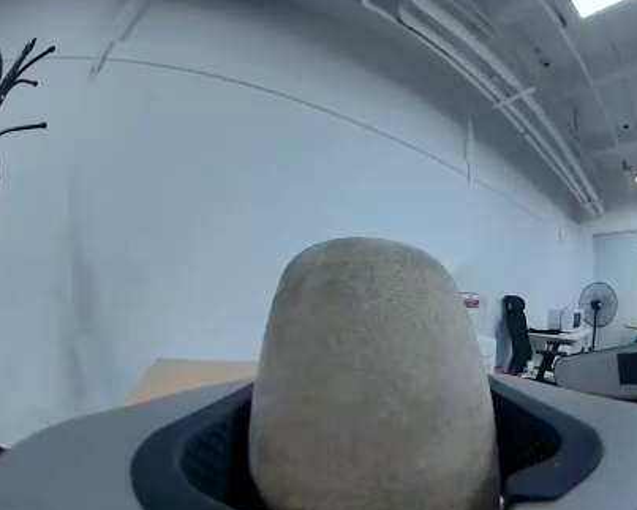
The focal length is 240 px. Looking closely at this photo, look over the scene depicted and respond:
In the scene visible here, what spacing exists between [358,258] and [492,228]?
7.869ft

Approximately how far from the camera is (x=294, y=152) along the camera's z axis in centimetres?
132.4

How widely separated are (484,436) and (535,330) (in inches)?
119.74

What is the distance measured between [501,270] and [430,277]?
97.18 inches

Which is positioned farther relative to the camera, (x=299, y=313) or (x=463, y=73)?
(x=463, y=73)

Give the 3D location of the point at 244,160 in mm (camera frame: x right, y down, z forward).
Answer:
(-399, -491, 1239)

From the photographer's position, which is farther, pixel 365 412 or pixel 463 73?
pixel 463 73

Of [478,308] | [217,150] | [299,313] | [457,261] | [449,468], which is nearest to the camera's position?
[449,468]

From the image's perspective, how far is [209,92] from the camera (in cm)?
119.8

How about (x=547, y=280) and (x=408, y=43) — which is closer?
(x=408, y=43)

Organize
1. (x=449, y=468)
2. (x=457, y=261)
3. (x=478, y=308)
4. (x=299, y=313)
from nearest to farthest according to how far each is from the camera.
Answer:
(x=449, y=468) → (x=299, y=313) → (x=478, y=308) → (x=457, y=261)

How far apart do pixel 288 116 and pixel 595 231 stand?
5570 millimetres

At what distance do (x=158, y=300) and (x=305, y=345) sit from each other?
4.144 ft

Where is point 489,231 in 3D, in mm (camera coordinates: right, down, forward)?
(1550, -236, 1843)

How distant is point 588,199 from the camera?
2335 mm

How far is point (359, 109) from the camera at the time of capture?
148.1 centimetres

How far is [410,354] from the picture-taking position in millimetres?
70

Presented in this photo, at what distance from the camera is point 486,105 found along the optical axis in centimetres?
201.7

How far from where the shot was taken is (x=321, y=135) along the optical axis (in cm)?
138.2

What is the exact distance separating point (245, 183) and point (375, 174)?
0.79 metres

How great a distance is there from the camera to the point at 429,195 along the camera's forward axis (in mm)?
1616

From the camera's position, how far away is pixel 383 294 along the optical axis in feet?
0.28

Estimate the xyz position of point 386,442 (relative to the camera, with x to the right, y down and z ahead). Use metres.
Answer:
(0.017, 0.055, 0.057)
